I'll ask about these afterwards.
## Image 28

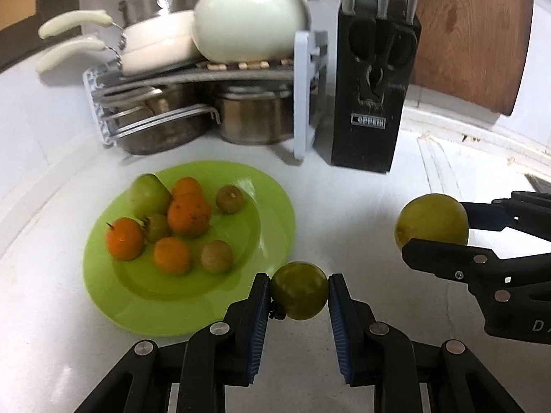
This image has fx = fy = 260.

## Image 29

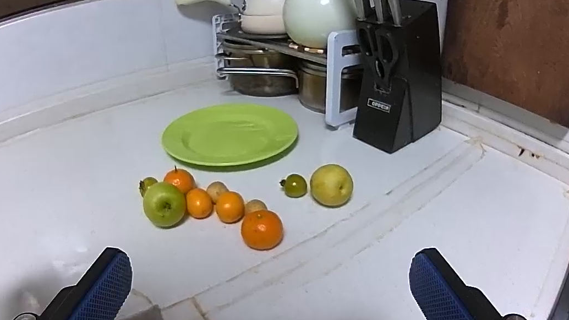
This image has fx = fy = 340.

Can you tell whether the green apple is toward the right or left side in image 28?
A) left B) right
A)
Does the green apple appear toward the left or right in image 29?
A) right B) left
B)
